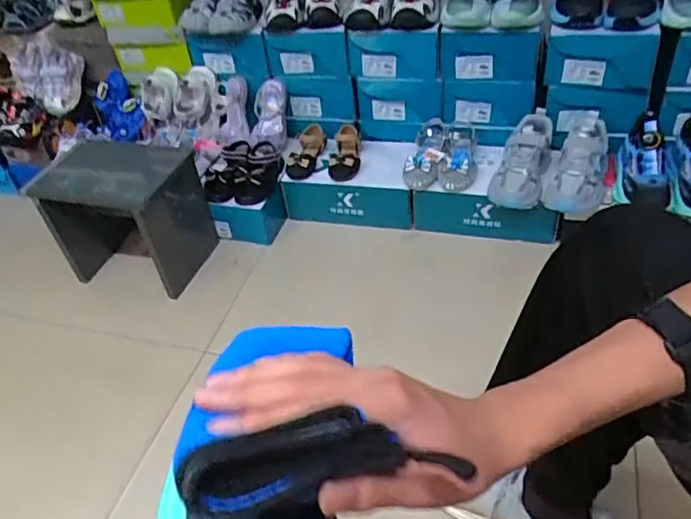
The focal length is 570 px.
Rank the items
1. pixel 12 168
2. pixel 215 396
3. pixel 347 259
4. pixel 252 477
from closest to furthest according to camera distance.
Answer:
pixel 252 477
pixel 215 396
pixel 347 259
pixel 12 168

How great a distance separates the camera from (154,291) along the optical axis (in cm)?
141.8

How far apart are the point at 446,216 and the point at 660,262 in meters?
0.456

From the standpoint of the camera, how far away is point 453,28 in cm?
125.5

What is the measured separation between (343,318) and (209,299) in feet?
1.216

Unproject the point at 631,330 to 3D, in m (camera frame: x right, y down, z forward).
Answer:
(0.182, 0.045, 0.365)

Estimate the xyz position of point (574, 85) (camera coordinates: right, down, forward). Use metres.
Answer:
(0.480, -0.365, 1.201)

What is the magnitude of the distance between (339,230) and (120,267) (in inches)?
21.27

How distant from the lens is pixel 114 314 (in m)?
1.418

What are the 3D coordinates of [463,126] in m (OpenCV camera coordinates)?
(0.287, -0.322, 1.392)

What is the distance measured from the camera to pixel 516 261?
1.369 m

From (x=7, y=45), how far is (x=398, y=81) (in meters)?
1.177

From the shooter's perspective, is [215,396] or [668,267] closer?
[215,396]

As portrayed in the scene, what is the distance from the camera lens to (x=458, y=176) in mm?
1315

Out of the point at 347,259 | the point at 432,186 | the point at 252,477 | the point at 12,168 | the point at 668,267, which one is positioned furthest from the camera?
the point at 12,168

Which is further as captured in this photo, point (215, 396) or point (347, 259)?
point (347, 259)

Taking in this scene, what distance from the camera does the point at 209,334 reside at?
1479mm

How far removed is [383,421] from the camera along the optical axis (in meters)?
0.288

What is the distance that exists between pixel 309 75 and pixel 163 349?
2.557 ft

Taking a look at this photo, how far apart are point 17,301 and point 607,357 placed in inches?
55.26

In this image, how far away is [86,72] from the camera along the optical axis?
67.34 inches

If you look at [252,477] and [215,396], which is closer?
[252,477]

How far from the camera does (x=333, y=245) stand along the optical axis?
1460 mm
